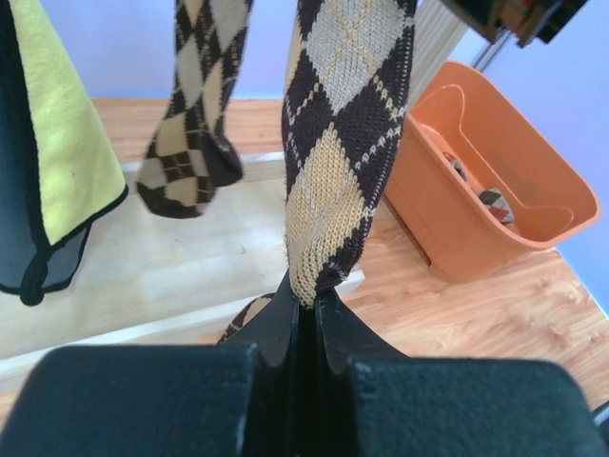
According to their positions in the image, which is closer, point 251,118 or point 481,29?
point 481,29

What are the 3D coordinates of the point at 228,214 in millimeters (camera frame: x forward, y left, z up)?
(549, 121, 24)

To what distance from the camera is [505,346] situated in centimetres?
59.0

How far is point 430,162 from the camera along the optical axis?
53.9 centimetres

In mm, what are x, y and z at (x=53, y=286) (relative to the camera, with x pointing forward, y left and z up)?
(401, 281, -60)

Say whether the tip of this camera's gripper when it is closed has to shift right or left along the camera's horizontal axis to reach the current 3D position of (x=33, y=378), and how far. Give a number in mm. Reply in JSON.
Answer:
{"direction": "left", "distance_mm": 23}

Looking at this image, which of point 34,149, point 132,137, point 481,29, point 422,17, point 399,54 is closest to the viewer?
point 399,54

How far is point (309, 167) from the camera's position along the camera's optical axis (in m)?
0.118

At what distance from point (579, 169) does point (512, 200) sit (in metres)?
0.192

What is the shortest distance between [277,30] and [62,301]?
523 mm

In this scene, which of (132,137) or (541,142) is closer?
(132,137)

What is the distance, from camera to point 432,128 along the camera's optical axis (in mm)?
807

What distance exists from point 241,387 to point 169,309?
17.95 inches

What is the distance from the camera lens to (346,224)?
109 millimetres

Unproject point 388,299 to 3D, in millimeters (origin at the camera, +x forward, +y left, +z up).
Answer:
(567, -119, -104)

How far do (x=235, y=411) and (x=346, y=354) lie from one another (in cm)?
4.5

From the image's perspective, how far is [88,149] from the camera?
0.287 metres

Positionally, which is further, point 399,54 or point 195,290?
point 195,290

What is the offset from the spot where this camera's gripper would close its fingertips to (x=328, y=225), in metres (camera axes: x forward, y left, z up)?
(-0.037, -0.006, 0.022)

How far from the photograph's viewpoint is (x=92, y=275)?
44.2cm

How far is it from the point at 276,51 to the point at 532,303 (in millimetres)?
645

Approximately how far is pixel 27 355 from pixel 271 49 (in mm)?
573

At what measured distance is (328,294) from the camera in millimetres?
115

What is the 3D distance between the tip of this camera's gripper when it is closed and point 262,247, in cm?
39.5

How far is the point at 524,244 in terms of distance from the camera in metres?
0.473

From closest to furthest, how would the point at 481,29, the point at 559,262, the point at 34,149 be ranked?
the point at 481,29, the point at 34,149, the point at 559,262

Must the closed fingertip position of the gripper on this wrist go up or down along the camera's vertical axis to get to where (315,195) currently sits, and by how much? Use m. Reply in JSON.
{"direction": "up", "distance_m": 0.032}
